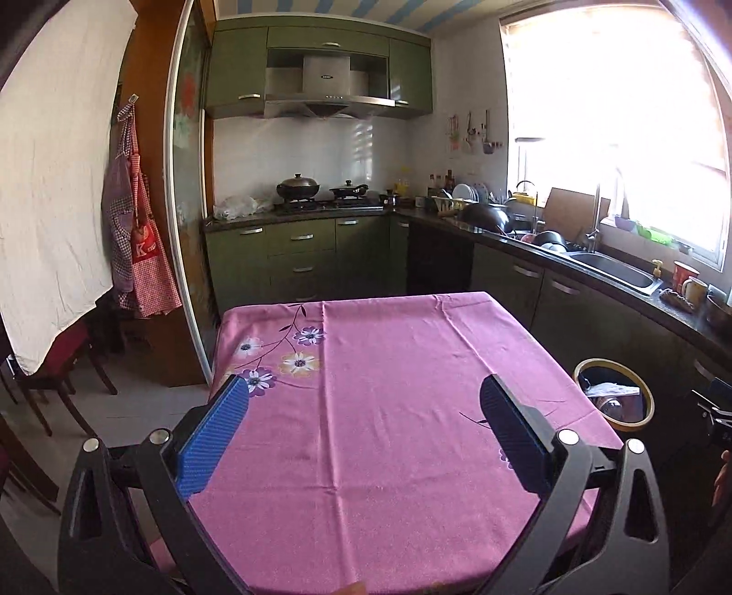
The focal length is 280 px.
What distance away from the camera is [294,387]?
0.40 m

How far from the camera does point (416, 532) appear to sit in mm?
198

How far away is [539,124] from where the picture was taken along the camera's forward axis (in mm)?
1195

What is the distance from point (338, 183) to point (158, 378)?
6.538 feet

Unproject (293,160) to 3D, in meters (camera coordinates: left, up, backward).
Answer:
(0.563, 1.112, -2.010)

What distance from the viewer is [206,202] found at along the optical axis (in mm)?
1695

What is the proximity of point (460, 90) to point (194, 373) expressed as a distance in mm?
2594

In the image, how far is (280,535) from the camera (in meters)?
0.19

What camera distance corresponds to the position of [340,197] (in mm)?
2044

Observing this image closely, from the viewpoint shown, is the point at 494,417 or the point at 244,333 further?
the point at 244,333

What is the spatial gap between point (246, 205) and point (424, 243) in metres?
1.27

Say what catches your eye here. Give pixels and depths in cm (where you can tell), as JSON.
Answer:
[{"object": "hanging apron", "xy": [137, 256], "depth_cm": 90.8}, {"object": "bin", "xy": [611, 364]}, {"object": "pink flowered tablecloth", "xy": [389, 458], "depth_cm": 28.5}]

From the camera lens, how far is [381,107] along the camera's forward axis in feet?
5.66

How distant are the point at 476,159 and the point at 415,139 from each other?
0.75m

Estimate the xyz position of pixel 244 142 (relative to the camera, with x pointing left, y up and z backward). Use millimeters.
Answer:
(934, 1231, -1813)

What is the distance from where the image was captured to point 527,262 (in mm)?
914

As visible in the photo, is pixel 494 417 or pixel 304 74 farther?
pixel 304 74

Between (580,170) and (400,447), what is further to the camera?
(580,170)
